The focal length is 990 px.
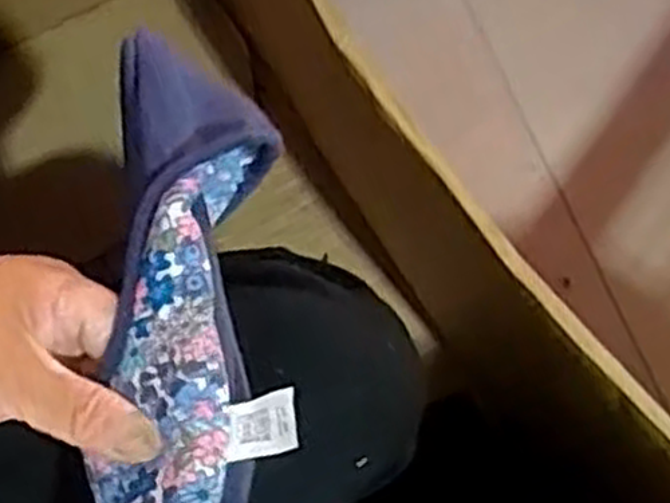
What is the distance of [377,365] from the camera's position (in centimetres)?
45.8

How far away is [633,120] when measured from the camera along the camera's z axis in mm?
1018

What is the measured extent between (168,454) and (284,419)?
0.137 feet

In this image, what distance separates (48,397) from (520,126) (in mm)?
730

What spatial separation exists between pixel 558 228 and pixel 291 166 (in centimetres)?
25.2

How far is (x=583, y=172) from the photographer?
0.985 metres

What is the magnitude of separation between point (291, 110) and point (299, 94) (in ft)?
0.088

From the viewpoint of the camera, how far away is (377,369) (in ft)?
1.501

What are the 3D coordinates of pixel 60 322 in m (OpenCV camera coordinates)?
(-0.097, 0.025, 0.338)

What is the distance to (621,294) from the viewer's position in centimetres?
95.6

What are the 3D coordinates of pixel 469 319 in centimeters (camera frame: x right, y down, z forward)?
(11.5, 6.3, 90.1)

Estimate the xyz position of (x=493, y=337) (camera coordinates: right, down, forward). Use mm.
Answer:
(134, 78, 893)

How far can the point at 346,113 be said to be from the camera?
2.962 feet

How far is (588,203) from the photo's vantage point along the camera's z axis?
0.977 meters

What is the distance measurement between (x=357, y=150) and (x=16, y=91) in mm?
334

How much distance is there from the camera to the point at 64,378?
0.326 m

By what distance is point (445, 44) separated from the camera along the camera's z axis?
3.277ft

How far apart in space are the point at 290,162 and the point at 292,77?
0.077 m
